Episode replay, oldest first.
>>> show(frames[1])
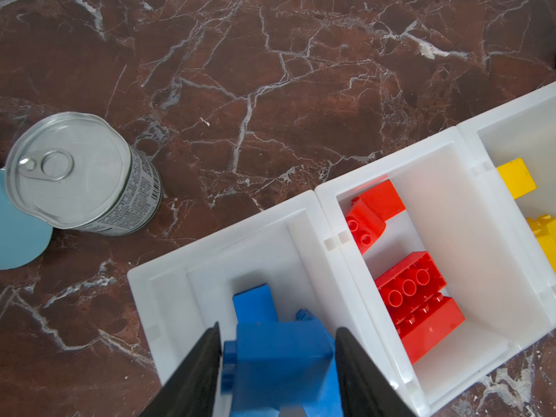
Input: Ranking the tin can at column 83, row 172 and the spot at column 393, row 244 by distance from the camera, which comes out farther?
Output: spot at column 393, row 244
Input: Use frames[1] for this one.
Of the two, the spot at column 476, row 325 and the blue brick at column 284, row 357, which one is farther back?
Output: spot at column 476, row 325
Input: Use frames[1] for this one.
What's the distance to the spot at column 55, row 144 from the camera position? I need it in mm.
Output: 160
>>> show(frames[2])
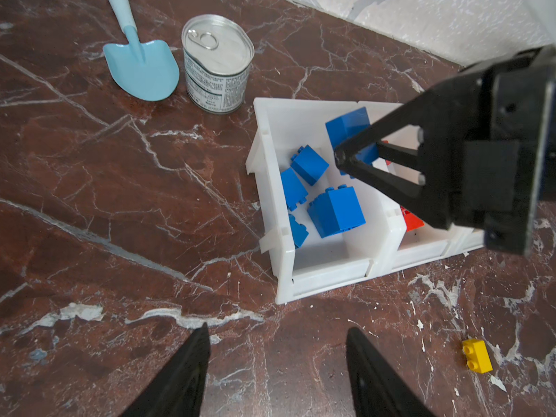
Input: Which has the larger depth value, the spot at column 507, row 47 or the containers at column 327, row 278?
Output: spot at column 507, row 47
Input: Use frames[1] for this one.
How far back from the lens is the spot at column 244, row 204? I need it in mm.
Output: 226
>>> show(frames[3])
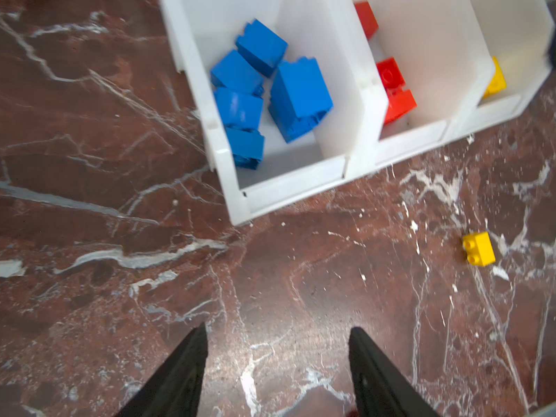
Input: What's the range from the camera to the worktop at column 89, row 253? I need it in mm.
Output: 183
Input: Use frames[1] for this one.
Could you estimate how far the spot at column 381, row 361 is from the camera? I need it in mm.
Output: 138
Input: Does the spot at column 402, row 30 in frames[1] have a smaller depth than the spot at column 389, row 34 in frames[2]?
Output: Yep
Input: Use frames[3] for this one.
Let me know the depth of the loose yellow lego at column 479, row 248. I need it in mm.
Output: 261
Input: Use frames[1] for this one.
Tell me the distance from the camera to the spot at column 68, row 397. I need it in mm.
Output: 184
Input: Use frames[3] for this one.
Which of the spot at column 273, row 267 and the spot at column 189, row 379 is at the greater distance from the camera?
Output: spot at column 273, row 267
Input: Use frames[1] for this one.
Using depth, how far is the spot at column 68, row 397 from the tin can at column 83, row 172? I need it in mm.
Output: 166
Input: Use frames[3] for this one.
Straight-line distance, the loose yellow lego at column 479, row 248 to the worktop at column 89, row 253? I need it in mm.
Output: 379
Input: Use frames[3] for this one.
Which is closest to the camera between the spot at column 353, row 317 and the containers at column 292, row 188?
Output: containers at column 292, row 188
